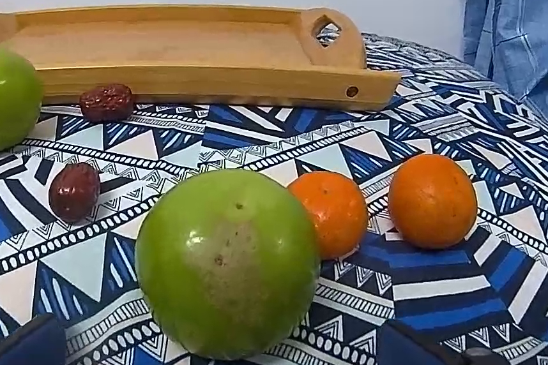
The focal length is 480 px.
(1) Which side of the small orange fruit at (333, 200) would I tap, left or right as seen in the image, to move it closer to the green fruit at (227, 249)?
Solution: right
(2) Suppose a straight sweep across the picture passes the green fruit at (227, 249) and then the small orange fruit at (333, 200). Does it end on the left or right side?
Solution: right
